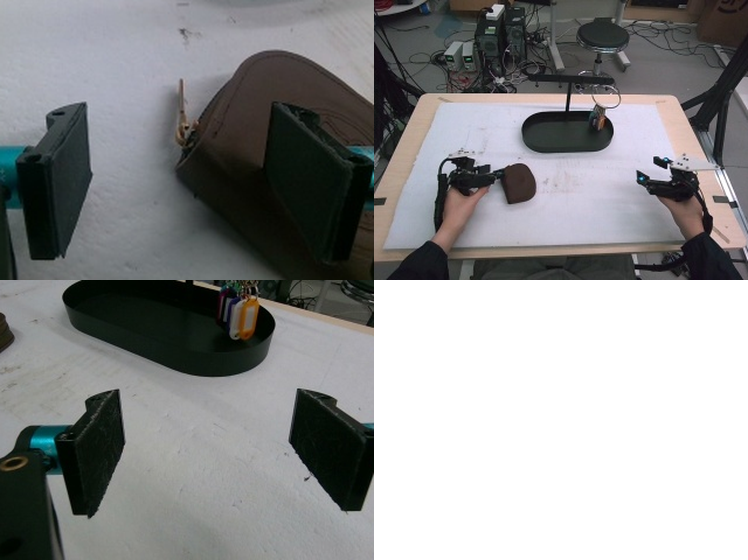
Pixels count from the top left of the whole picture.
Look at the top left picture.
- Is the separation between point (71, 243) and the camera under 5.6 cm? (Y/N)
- N
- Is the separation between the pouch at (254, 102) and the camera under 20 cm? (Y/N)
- Y
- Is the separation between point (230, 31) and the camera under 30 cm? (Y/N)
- Y
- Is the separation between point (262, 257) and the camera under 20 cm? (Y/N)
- Y
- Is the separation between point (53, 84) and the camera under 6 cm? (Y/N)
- N
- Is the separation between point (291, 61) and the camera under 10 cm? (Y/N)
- N
